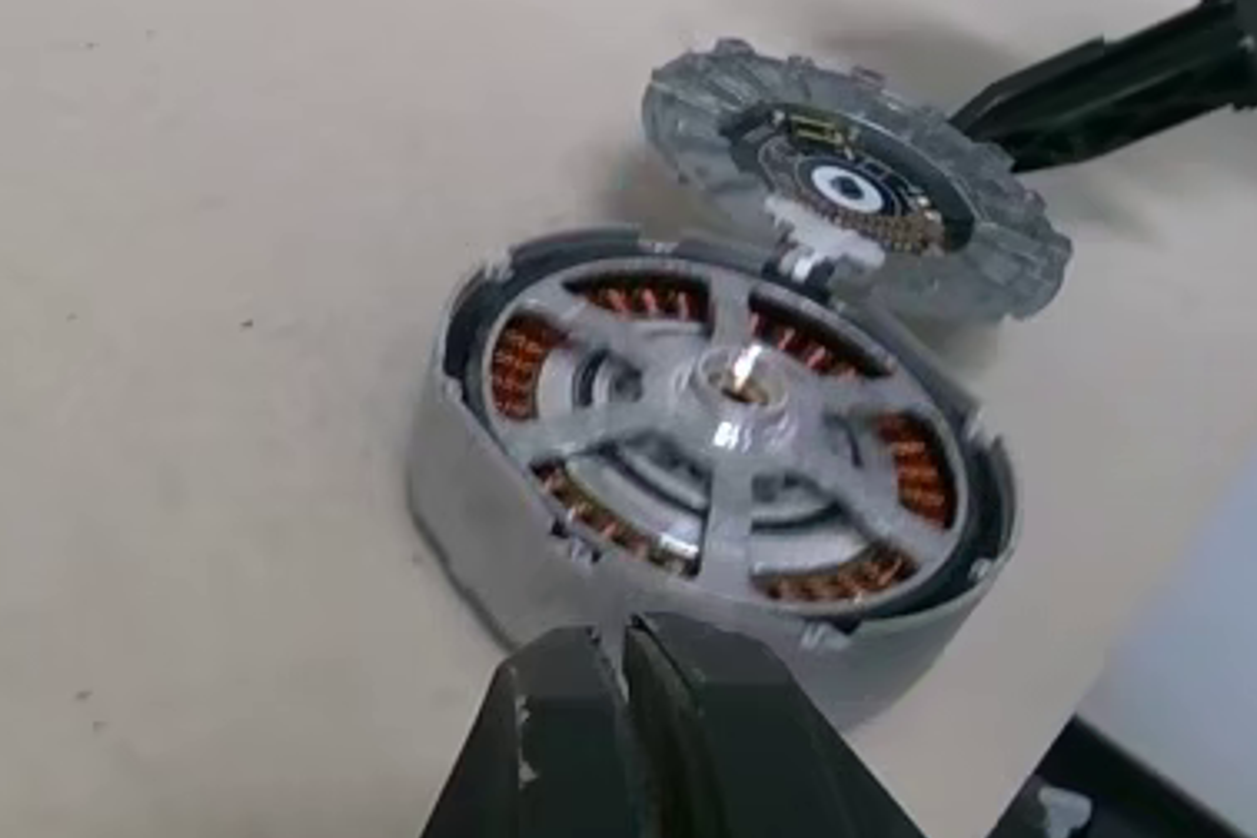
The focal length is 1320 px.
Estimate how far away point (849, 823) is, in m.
0.070
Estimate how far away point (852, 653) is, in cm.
17.8
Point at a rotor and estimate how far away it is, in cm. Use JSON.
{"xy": [739, 417], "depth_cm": 20.0}
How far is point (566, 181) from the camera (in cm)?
27.4
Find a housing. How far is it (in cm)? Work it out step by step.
Location: (500, 493)
Edges: (422, 392), (1017, 535)
Apparent size = √((1017 − 422)² + (535 − 392)²) = 612 px
Real size ≈ 9.1 cm
Distance from the camera = focal length × real size / apparent size = 1320 × 9.1 / 612 = 19.6 cm
